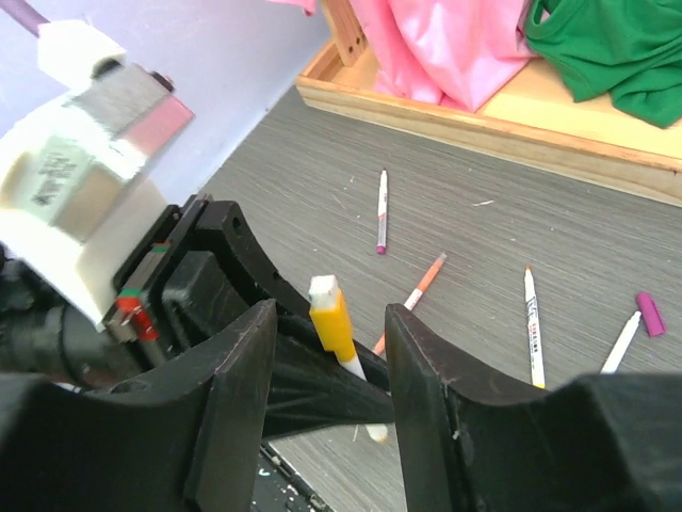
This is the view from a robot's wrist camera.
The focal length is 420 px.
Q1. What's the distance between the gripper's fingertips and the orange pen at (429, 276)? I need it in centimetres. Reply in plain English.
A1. The gap from the gripper tips to the orange pen at (429, 276) is around 34.9 centimetres.

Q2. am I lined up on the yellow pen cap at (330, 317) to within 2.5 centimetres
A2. Yes

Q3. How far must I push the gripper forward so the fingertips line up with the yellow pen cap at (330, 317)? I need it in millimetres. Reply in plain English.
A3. The yellow pen cap at (330, 317) lies ahead of the gripper tips, along the gripper axis, by 5 millimetres.

